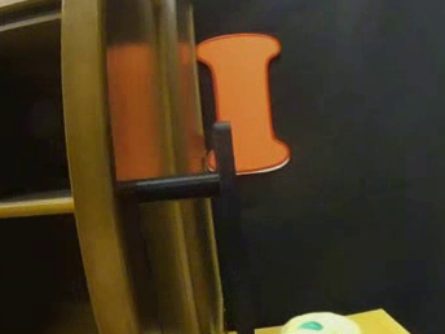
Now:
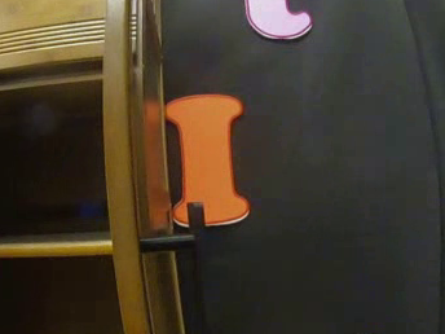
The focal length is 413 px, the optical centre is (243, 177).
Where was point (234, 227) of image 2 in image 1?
[274, 174]
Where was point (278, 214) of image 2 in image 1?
[320, 161]
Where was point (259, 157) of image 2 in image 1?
[298, 100]
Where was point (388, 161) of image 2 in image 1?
[437, 107]
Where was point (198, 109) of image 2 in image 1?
[232, 49]
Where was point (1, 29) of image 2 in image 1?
out of view
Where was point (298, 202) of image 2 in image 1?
[342, 151]
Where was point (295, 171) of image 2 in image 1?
[339, 117]
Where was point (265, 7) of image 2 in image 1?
out of view
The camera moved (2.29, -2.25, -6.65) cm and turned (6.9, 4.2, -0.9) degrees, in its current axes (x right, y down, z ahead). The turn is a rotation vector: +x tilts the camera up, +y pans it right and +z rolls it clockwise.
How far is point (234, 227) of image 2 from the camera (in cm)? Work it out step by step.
Match in image 1: (274, 174)
Lens distortion: too large to triangulate
Depth ~ 95.6 cm
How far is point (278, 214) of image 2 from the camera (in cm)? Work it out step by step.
Match in image 1: (320, 161)
Lens distortion: too large to triangulate
Depth ~ 96.7 cm
